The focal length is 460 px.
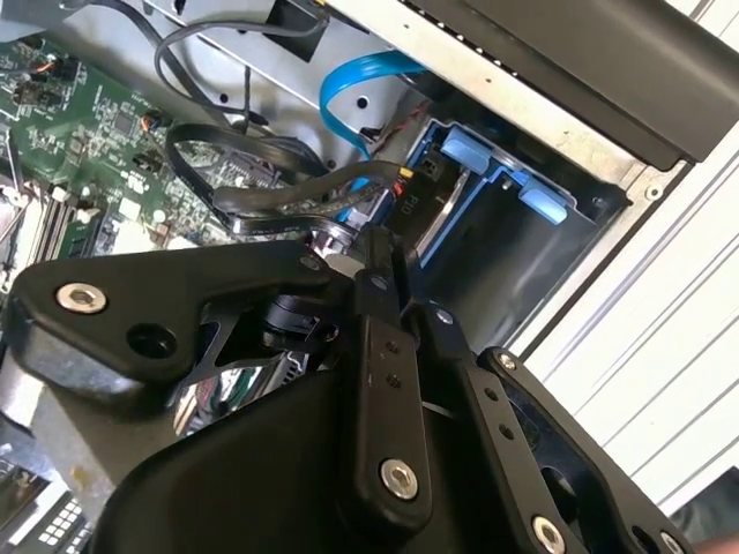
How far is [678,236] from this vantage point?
0.307m

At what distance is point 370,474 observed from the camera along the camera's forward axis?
6.3cm

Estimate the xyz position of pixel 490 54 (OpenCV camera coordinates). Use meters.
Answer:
(0.035, -0.064, 0.131)

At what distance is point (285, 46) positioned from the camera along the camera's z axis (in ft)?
0.654

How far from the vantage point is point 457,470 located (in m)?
0.080

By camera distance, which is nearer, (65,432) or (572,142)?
(65,432)

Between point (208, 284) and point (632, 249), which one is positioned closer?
point (208, 284)

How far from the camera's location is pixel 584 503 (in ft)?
0.292

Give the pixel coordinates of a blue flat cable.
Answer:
(351,80)

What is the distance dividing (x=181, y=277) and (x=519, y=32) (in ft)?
0.365

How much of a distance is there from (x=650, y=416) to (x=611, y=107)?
316 mm

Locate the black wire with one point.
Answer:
[289, 199]

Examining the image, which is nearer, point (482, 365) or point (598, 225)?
point (482, 365)

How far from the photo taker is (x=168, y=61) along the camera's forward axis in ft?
0.941

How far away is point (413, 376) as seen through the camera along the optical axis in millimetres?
89

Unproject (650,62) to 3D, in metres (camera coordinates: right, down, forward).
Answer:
(0.080, -0.060, 0.128)

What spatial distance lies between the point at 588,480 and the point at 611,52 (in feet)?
0.370

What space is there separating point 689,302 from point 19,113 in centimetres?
48.2

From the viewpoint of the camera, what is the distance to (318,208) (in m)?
0.168
